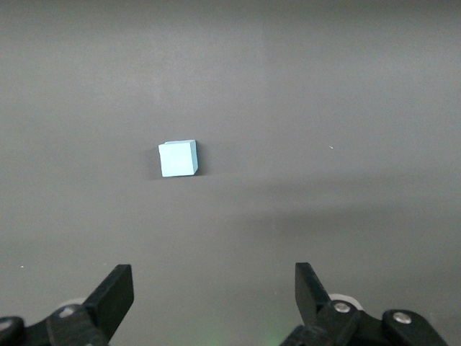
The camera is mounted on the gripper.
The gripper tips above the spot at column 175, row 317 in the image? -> yes
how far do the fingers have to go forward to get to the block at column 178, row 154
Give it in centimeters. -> 34.4 cm
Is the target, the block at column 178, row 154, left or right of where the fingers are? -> left
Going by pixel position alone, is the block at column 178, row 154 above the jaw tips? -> yes
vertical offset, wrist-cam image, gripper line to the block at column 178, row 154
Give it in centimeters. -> up: 7.1 cm
